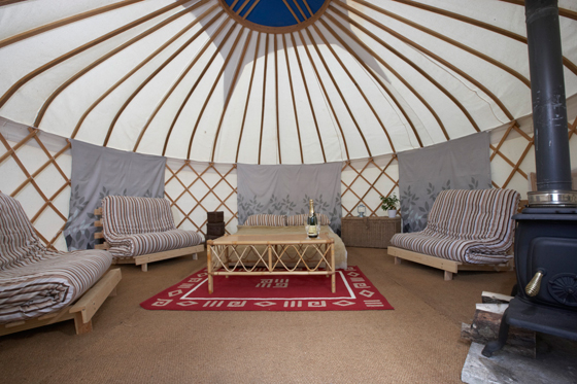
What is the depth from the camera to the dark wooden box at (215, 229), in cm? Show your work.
Edges: (206, 229), (224, 229)
Physical span across the view: about 28.0 cm
Apparent span = 224 - 206 = 18 px
Focal length: about 270 px
Depth = focal length * physical span / apparent span = 270 * 28.0 / 18 = 420.0 cm
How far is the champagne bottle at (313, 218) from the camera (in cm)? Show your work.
Edges: (312, 199), (312, 238)
Physical span across the view: about 33.7 cm
Apparent span = 238 - 199 = 39 px
Depth = focal length * physical span / apparent span = 270 * 33.7 / 39 = 233.3 cm
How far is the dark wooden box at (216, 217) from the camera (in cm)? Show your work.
Edges: (207, 217), (223, 217)
Physical span across the view: about 26.1 cm
Apparent span = 223 - 207 = 16 px
Depth = focal length * physical span / apparent span = 270 * 26.1 / 16 = 440.4 cm
